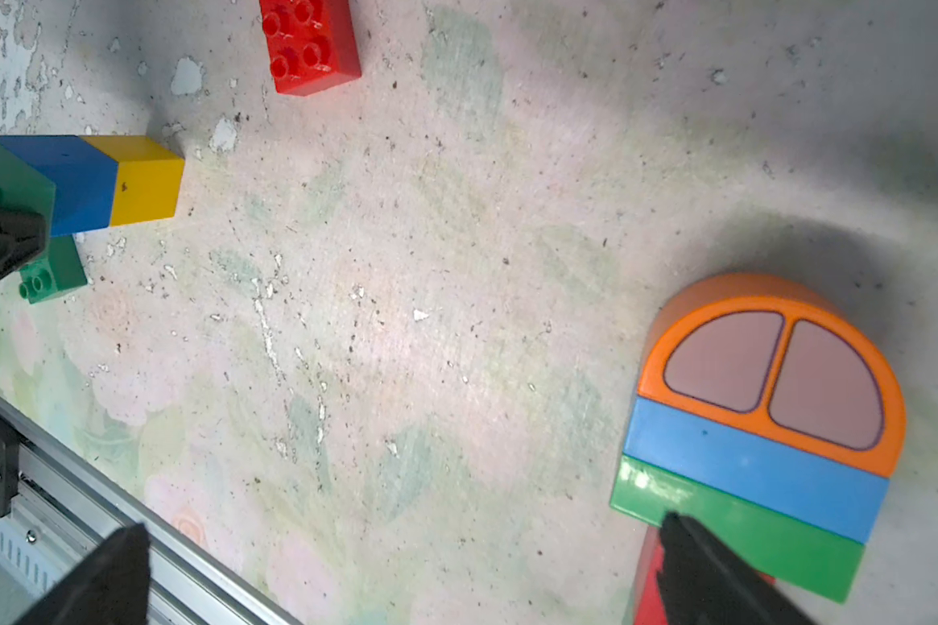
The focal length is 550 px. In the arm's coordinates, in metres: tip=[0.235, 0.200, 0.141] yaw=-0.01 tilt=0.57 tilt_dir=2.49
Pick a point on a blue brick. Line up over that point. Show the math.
Blue brick: at (799, 484)
Going straight down, the gripper lands at: (548, 331)
Gap right in the picture: about 0.076 m
Gap up in the picture: about -0.022 m
Picture right, in the arm's axes = (cos(yaw), sin(yaw)) = (cos(-0.01), sin(-0.01)) = (1.000, -0.010)
Picture up, in the arm's axes = (-sin(yaw), cos(yaw)) = (0.010, 1.000)
Move = gap right * picture right + gap up * picture up = 0.076 * (1.000, -0.010) + (-0.022) * (0.010, 1.000) = (0.076, -0.023) m
Goal = tip + move = (0.235, 0.200) + (0.076, -0.023) = (0.311, 0.177) m
Distance to move = sqrt(0.076^2 + (-0.023)^2) = 0.079 m
Lined up already (within 0.02 m)? 0.079 >= 0.02, so no
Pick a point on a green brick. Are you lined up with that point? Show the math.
Green brick: at (795, 551)
Going straight down, the gripper lands at: (548, 331)
Gap right in the picture: about 0.076 m
Gap up in the picture: about -0.041 m
Picture right, in the arm's axes = (cos(yaw), sin(yaw)) = (cos(-0.01), sin(-0.01)) = (1.000, -0.010)
Picture up, in the arm's axes = (-sin(yaw), cos(yaw)) = (0.010, 1.000)
Move = gap right * picture right + gap up * picture up = 0.076 * (1.000, -0.010) + (-0.041) * (0.010, 1.000) = (0.076, -0.042) m
Goal = tip + move = (0.235, 0.200) + (0.076, -0.042) = (0.311, 0.158) m
Distance to move = sqrt(0.076^2 + (-0.042)^2) = 0.087 m
Lined up (within 0.02 m)? 0.087 >= 0.02, so no
